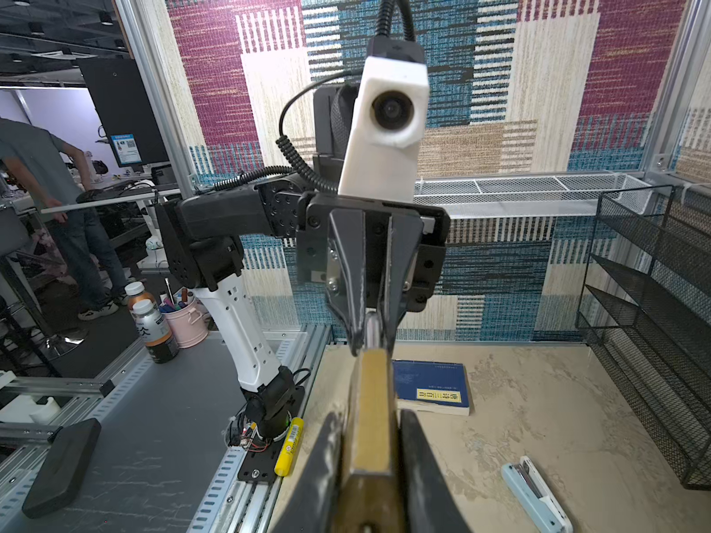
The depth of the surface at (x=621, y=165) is 600 mm.
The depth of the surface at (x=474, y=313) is 810 mm.
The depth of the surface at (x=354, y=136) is 165 mm.
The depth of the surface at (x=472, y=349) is 756 mm.
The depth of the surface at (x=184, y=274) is 448 mm.
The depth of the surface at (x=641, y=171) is 590 mm.
